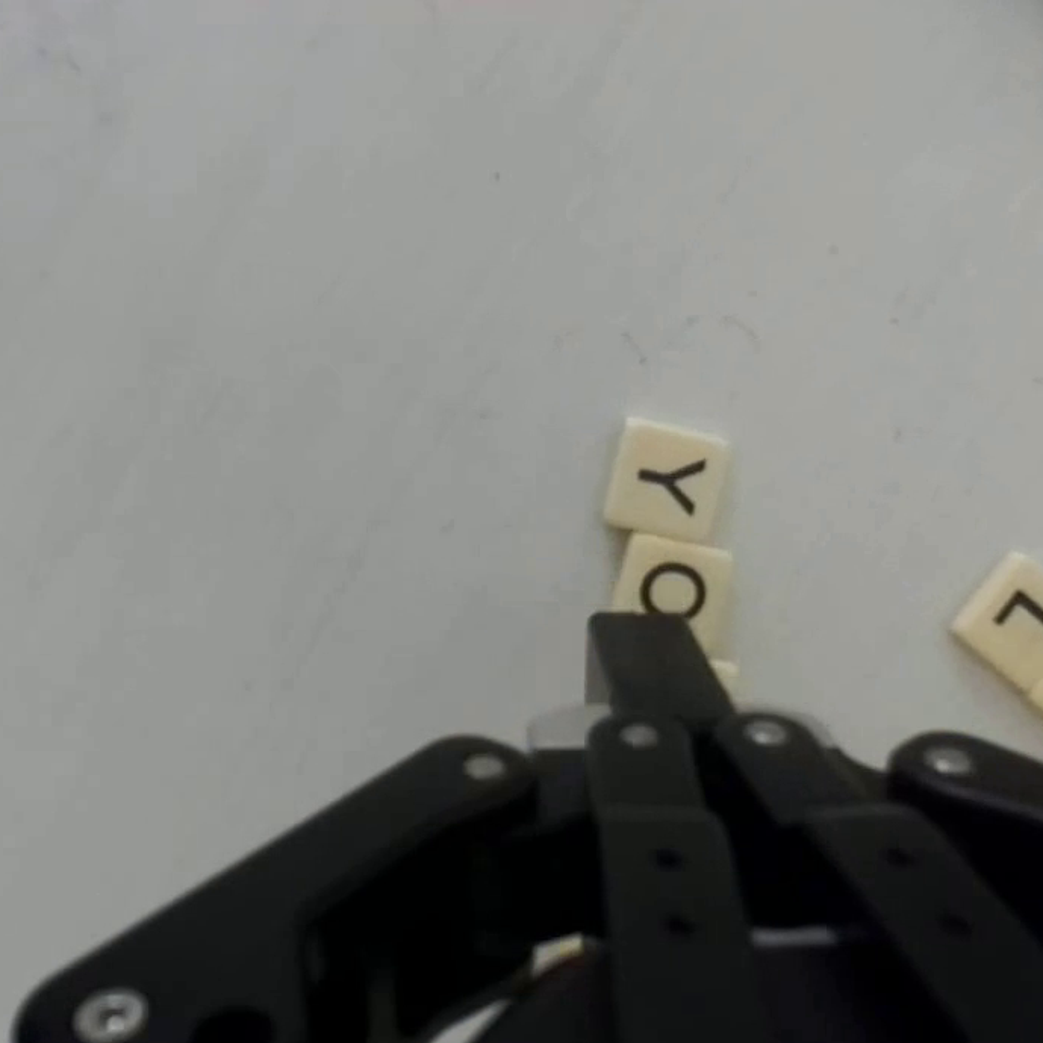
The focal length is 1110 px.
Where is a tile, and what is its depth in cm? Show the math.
Position in the image: (671, 463)
Edges: (613, 469), (721, 495)
Apparent size = √((721 − 613)² + (495 − 469)²) = 111 px
Real size ≈ 1.9 cm
Distance from the camera = focal length × real size ÷ apparent size = 1110 × 1.9 ÷ 111 = 19.0 cm
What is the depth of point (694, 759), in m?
0.124
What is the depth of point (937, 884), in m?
0.094
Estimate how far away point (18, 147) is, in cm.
17.3
